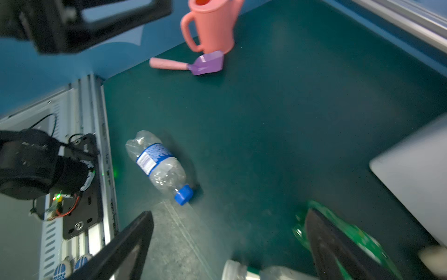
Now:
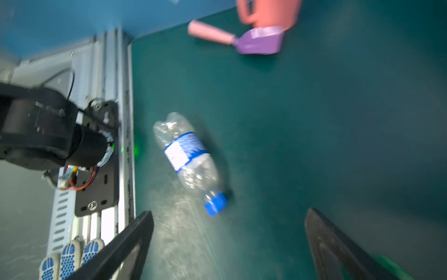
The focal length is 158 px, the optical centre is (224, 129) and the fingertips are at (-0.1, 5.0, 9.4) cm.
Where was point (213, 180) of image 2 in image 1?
[180, 177]
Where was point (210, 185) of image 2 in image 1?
[178, 181]
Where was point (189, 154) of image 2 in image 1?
[156, 159]
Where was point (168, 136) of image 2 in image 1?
[138, 149]
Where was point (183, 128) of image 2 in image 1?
[150, 141]
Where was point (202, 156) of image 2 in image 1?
[168, 159]
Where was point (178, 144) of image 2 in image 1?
[146, 153]
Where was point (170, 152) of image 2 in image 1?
[141, 161]
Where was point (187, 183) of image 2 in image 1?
[157, 182]
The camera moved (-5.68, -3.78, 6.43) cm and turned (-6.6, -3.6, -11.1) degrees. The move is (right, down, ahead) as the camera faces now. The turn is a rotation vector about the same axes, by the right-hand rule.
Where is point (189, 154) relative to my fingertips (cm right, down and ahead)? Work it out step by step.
In image 1: (156, 159)
Lens distortion: small
With the camera's turn undone = (156, 159) rotated by (6.6, 3.6, 11.1) degrees = (165, 128)
Disparity in y = 128 - 154 = -26 px
Pixels from centre = 128 - 129 = -1 px
Depth = (focal length * move down - pixels from centre * move ahead) / disparity = (158 * (-3.78) - (-1) * 6.43) / (-26) = (-597.24 - (-6.43)) / (-26) = -590.81 / (-26) = 22.7 cm
Right of the camera: about -5.1 cm
Down from the camera: about 3.4 cm
Offset = (right, down, depth) - fingertips = (-5.1, 3.4, 22.7) - (-0.1, 5.0, 9.4) = (-5.0, -1.6, 13.3) cm
Between the fingers? no
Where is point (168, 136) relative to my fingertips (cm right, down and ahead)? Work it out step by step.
In image 1: (138, 149)
Lens distortion: small
With the camera's turn undone = (138, 149) rotated by (6.6, 3.6, 11.1) degrees = (150, 115)
Disparity in y = 115 - 136 = -21 px
Pixels from centre = 115 - 129 = -14 px
Depth = (focal length * move down - pixels from centre * move ahead) / disparity = (158 * (-3.78) - (-14) * 6.43) / (-21) = (-597.24 - (-90.02)) / (-21) = -507.22 / (-21) = 24.2 cm
Right of the camera = (x - centre x) * depth / focal length = (168 - 224) * 24.2 / 158 = -8.6 cm
Down from the camera = (y - centre y) * depth / focal length = (136 - 129) * 24.2 / 158 = 1.1 cm
Offset = (right, down, depth) - fingertips = (-8.6, 1.1, 24.2) - (-0.1, 5.0, 9.4) = (-8.5, -3.9, 14.8) cm
Between the fingers? no
